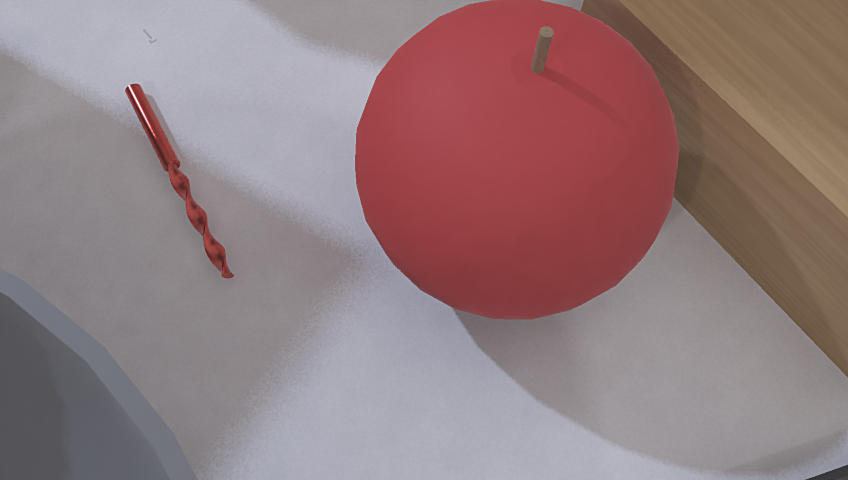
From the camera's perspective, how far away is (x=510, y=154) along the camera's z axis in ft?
0.477

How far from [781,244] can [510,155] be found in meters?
0.083

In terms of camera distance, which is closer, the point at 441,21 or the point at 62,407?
the point at 62,407

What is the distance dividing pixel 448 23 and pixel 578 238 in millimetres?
51

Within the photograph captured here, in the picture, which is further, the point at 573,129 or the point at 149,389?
the point at 149,389

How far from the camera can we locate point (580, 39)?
0.510 feet

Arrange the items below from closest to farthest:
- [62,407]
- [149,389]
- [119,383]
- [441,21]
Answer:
[119,383]
[62,407]
[441,21]
[149,389]

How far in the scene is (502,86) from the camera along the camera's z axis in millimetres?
148

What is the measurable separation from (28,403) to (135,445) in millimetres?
32

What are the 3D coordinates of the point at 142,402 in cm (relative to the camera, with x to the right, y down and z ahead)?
(-3.8, 2.2, 10.8)

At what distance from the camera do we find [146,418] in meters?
0.107

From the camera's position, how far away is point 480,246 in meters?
0.151

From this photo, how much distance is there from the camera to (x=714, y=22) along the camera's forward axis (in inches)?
7.45

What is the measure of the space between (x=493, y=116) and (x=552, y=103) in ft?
0.037

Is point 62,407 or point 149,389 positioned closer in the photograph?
point 62,407

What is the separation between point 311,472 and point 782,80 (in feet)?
0.458

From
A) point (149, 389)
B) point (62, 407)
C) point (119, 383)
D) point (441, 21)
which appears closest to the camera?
point (119, 383)

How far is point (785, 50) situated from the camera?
0.186 m

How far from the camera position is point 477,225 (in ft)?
0.488

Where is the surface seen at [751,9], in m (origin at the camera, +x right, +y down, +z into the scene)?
(0.079, -0.056, 0.192)

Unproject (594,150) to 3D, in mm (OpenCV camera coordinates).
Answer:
(32, -17, 147)

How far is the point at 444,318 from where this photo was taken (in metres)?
0.197

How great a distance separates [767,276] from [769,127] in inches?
1.66
